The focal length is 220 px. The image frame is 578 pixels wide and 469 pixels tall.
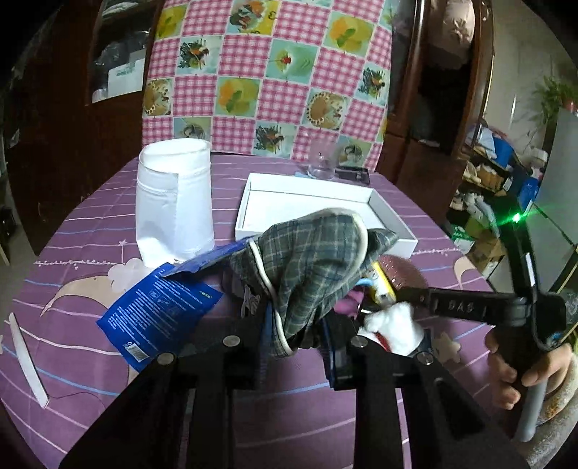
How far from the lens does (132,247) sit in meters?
0.262

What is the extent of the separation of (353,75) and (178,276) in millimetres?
616

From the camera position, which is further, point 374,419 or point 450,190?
point 450,190

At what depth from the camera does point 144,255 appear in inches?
9.37

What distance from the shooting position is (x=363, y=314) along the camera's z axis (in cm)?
18.1

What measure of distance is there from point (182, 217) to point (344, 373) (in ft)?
0.742

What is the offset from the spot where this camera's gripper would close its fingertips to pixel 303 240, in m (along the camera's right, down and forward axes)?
(0.004, -0.036, -0.036)

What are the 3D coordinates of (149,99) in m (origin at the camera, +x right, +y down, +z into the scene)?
(-0.422, -0.415, 0.440)

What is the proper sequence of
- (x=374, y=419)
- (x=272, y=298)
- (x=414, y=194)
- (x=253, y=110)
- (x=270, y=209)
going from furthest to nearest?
(x=414, y=194) → (x=253, y=110) → (x=270, y=209) → (x=272, y=298) → (x=374, y=419)

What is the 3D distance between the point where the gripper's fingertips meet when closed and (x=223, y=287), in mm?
137

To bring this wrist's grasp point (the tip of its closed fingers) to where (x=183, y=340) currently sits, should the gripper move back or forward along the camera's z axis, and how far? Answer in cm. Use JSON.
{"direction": "forward", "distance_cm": 4.6}

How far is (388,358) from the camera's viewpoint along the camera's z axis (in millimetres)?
66

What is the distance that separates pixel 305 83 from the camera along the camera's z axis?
480 millimetres

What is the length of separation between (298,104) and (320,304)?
0.591 metres

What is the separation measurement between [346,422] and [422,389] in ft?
0.457

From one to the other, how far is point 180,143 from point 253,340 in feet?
0.772

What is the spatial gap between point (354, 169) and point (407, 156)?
243 millimetres

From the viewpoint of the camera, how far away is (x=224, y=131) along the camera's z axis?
567 millimetres

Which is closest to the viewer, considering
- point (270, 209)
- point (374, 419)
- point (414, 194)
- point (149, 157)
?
point (374, 419)

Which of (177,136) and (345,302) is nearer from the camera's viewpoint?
(345,302)

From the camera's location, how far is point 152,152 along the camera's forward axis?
18.4 cm

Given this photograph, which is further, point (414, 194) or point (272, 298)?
point (414, 194)

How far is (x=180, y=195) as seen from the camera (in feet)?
0.679

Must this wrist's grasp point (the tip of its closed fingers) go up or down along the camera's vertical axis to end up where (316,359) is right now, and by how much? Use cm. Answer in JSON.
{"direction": "down", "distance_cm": 7.6}

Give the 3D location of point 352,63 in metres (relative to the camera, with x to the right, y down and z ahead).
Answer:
(0.156, -0.476, 0.432)

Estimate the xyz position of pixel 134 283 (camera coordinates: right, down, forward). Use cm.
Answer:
(-19.5, 5.0, 21.6)

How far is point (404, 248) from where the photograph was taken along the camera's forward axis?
31.7 centimetres
